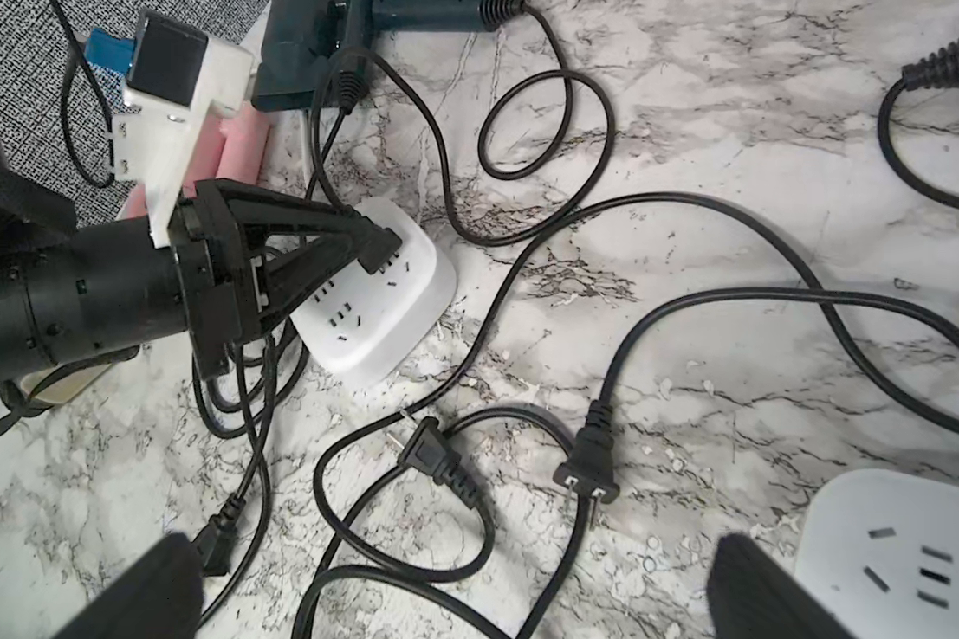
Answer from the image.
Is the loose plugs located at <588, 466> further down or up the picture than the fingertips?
Up.
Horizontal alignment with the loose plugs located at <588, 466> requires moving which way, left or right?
Right.
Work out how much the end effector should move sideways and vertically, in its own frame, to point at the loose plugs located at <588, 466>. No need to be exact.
Right by 6cm and down by 11cm.
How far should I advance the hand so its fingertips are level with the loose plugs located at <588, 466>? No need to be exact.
About 13cm.
